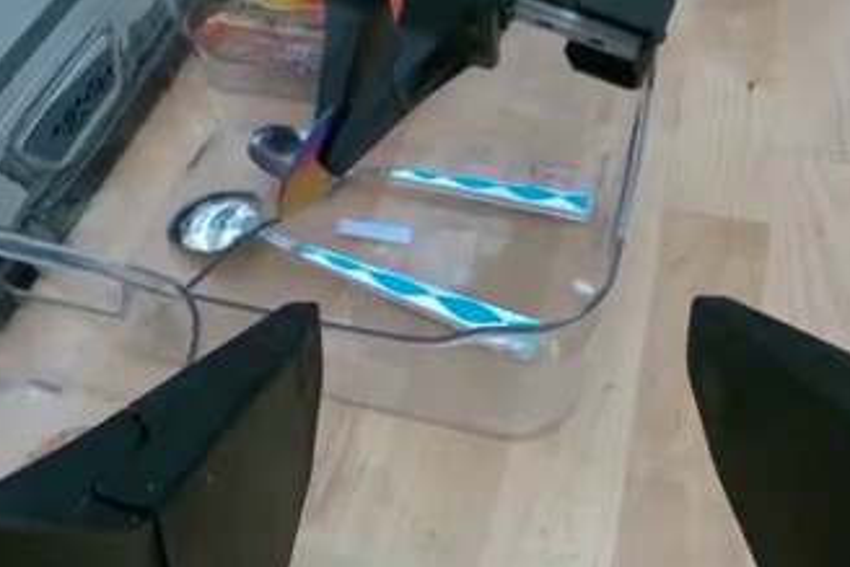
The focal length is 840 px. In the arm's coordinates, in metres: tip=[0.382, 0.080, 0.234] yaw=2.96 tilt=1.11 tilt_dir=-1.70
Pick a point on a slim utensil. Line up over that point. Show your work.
Slim utensil: at (307, 156)
Spot straight below the gripper: below the picture
Error right in the picture: about -0.064 m
Error up in the picture: about 0.152 m
Picture right, in the arm's axes = (cos(yaw), sin(yaw)) = (cos(2.96), sin(2.96)) = (-0.984, 0.181)
Picture up, in the arm's axes = (-sin(yaw), cos(yaw)) = (-0.181, -0.984)
Move = error right * picture right + error up * picture up = -0.064 * (-0.984, 0.181) + 0.152 * (-0.181, -0.984) = (0.035, -0.161) m
New position = tip + move = (0.382, 0.080) + (0.035, -0.161) = (0.417, -0.081) m
Length of the move = sqrt(0.035^2 + (-0.161)^2) = 0.165 m
Lined up already (within 0.02 m)? 0.165 >= 0.02, so no
